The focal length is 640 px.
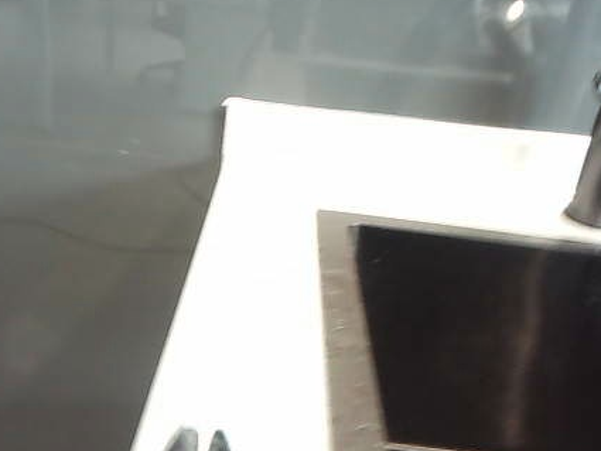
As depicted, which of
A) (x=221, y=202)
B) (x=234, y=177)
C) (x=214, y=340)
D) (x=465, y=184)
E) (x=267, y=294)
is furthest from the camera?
(x=465, y=184)

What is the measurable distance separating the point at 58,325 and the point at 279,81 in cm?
37.1

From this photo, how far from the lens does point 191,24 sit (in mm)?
597

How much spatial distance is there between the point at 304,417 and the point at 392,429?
319 millimetres

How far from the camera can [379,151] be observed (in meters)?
0.641

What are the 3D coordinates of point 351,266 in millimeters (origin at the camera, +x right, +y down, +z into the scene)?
(34, 28, 436)

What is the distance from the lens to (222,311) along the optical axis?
1.207 ft

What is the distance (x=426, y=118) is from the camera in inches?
25.24

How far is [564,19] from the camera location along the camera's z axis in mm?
604

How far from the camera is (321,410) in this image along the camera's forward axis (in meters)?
0.299

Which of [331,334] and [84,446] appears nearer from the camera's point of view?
[331,334]

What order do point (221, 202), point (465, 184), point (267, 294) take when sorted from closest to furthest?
1. point (267, 294)
2. point (221, 202)
3. point (465, 184)

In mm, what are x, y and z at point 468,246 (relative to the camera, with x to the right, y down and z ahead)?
(133, 17, 520)

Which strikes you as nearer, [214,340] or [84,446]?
[214,340]

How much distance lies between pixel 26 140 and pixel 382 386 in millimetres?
419

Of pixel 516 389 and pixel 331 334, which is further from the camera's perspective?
pixel 516 389

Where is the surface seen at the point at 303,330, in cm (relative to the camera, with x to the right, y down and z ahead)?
(0.1, 5.8, 36.2)

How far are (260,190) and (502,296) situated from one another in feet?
0.720

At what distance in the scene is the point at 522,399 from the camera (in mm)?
574

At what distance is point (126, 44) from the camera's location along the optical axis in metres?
0.601

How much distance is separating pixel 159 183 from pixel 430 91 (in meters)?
0.288

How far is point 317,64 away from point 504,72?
7.04 inches

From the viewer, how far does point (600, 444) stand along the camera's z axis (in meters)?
0.590
